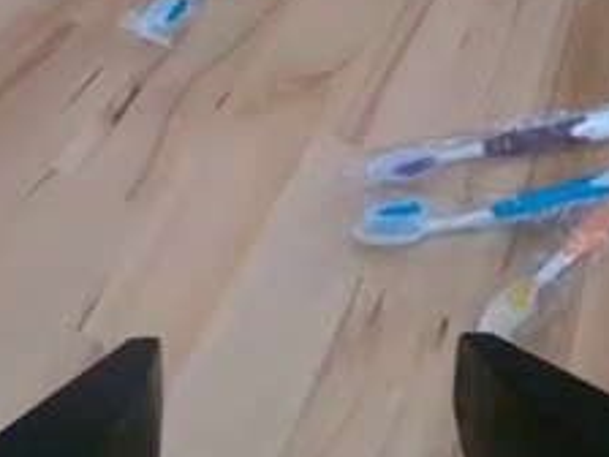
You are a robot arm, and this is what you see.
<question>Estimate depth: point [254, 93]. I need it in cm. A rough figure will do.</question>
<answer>41 centimeters.</answer>
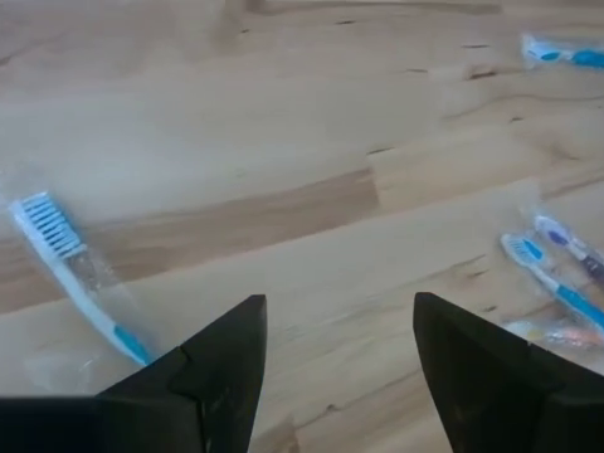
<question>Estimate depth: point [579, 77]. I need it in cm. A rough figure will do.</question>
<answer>34 centimeters.</answer>
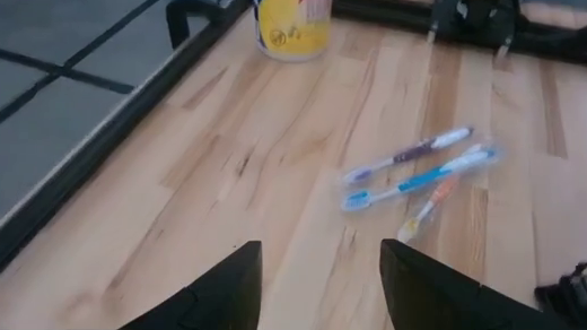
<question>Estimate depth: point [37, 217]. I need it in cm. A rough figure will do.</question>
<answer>34 centimeters.</answer>
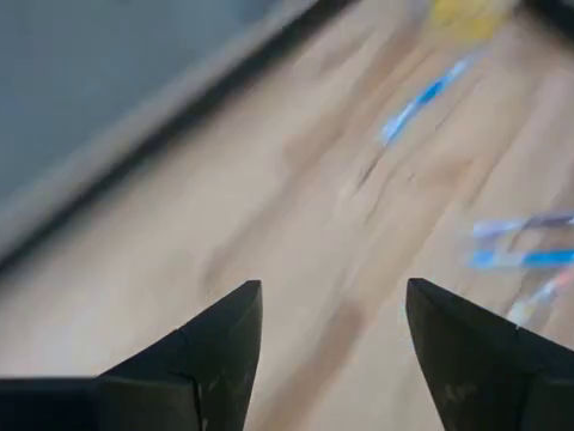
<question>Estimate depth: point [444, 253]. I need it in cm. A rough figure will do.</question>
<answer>35 centimeters.</answer>
